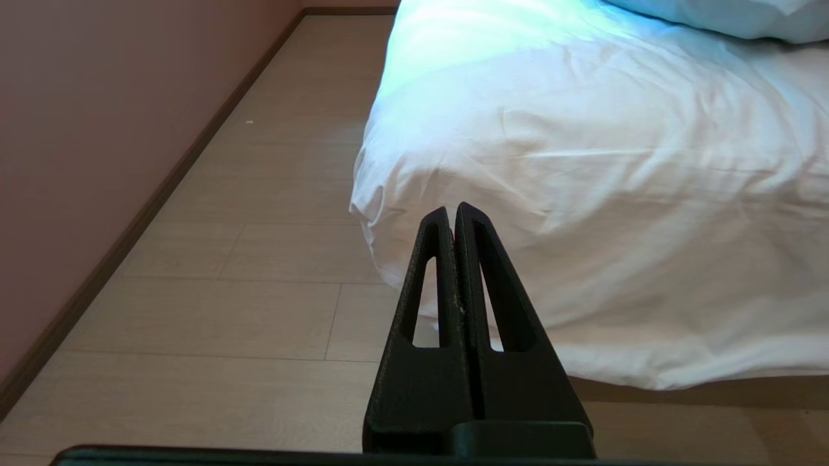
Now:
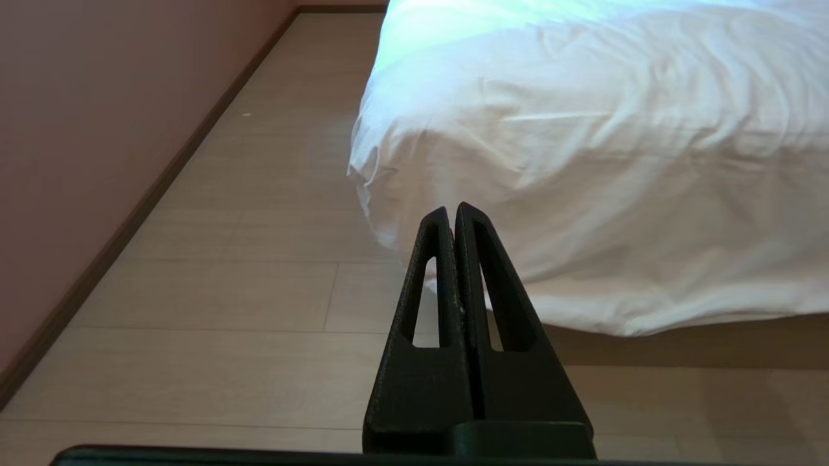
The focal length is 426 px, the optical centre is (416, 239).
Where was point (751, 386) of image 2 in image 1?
[787, 431]
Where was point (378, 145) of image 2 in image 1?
[383, 184]
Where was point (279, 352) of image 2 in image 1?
[277, 381]
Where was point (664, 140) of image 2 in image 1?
[714, 182]
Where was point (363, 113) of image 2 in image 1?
[366, 145]
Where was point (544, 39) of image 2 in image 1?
[571, 60]
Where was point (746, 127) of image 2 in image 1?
[811, 169]
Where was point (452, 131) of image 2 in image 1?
[468, 170]
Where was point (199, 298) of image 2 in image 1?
[195, 320]
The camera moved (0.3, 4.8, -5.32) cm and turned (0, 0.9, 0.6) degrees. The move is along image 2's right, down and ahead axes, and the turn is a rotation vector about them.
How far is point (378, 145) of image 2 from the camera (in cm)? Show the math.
Match in image 1: (383, 184)
Lens distortion: small
With the camera's turn undone = (383, 184) rotated by (0, -0.9, -0.6) degrees = (376, 184)
Disparity in y = 184 - 145 = 39 px
Pixels from centre = 184 - 239 = -55 px
Depth = (focal length · move down - pixels from centre · move ahead) / disparity = (426 · 4.8 - (-55) · (-5.32)) / 39 = (2044.8 - 292.6) / 39 = 1752.2 / 39 = 44.9 cm
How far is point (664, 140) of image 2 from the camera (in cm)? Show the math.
Match in image 1: (714, 182)
Lens distortion: small
With the camera's turn undone = (714, 182) rotated by (0, -0.9, -0.6) degrees = (704, 180)
Disparity in x = 704 - 664 = 40 px
Pixels from centre = 704 - 416 = 288 px
Depth = (focal length · move right - pixels from centre · move ahead) / disparity = (426 · 0.3 - 288 · (-5.32)) / 40 = (127.8 - (-1532.16)) / 40 = 1659.96 / 40 = 41.5 cm
